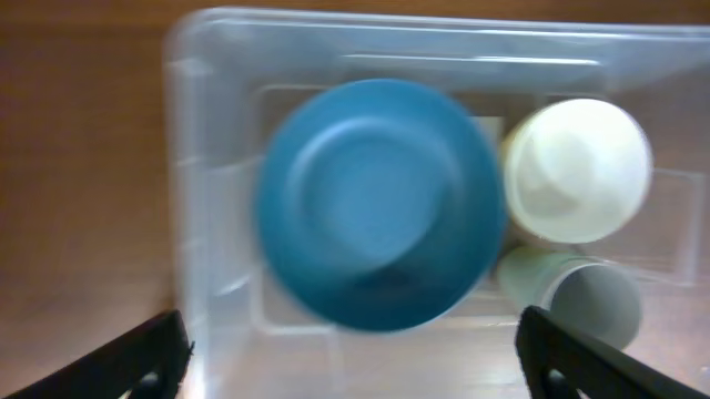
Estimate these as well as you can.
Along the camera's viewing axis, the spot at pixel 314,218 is 325 mm out.
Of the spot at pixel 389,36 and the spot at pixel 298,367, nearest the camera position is the spot at pixel 389,36.
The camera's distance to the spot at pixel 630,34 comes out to 219 mm.
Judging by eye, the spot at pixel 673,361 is 398 mm from the camera.
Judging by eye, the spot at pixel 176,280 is 356 mm from the camera.
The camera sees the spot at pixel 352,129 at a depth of 313 mm.
